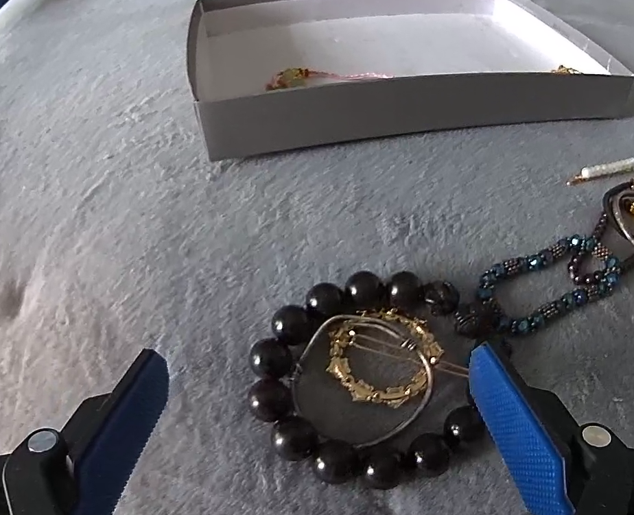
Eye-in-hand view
The range from the camera to the open grey box at (x=410, y=116) is 21 cm.
When pixel (x=55, y=358) and pixel (x=580, y=18) are compared by camera distance, the farther is pixel (x=580, y=18).
In camera coordinates, the grey bed at (x=47, y=267) has a depth of 17 cm.
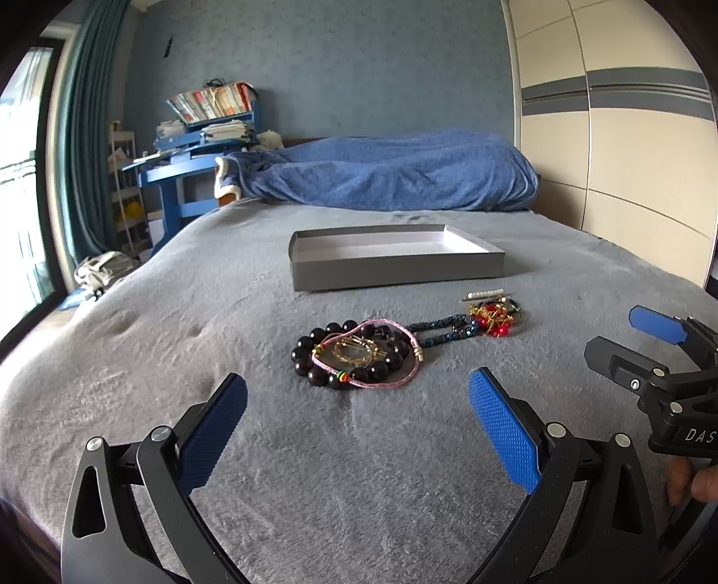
The range from the camera to the bed at (x=180, y=360) is 20 cm.
When pixel (x=252, y=328) and pixel (x=330, y=103) are compared by camera distance, the farther is pixel (x=330, y=103).
In camera coordinates, pixel (x=576, y=308) has a depth of 27 cm.
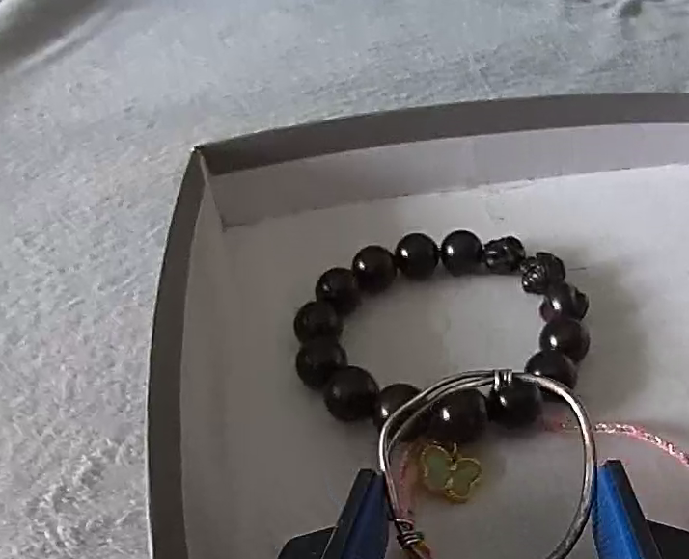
The range from the camera to the gold clover charm at (x=453, y=473) is 14 cm.
When pixel (x=423, y=285) and the shallow white tray at (x=494, y=165) are compared by camera distance, the farther is the shallow white tray at (x=494, y=165).
In camera coordinates, pixel (x=111, y=150) has a depth of 29 cm.
